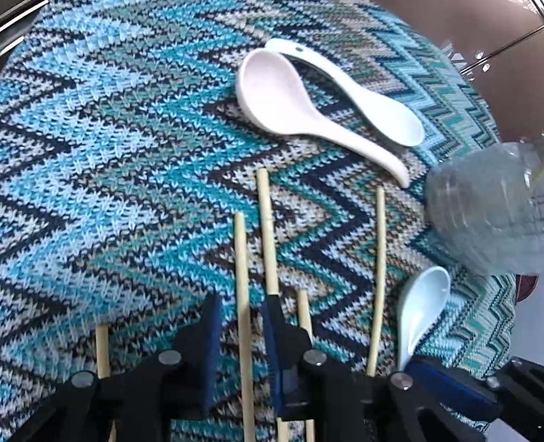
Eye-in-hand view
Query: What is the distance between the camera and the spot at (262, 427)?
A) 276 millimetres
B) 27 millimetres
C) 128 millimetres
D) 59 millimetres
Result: C)
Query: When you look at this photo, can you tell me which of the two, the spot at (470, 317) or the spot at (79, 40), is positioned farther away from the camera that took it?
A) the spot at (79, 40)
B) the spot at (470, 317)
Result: B)
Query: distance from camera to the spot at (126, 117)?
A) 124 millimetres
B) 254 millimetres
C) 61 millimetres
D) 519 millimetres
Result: A)
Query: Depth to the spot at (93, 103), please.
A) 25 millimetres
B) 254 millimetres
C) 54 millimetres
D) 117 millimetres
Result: D)
